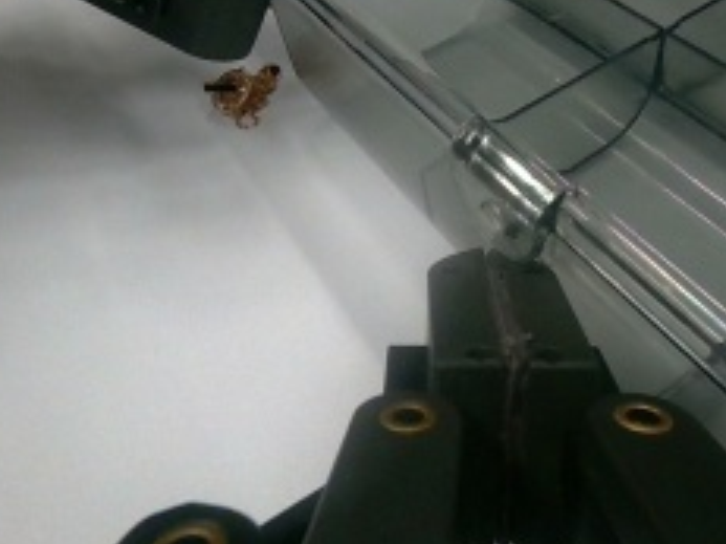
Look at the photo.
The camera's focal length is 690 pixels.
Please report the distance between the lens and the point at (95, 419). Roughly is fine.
Roughly 141 mm
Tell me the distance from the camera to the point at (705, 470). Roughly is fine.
Roughly 59 mm
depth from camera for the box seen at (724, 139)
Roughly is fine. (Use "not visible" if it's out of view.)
Roughly 142 mm
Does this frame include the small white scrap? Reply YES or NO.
NO
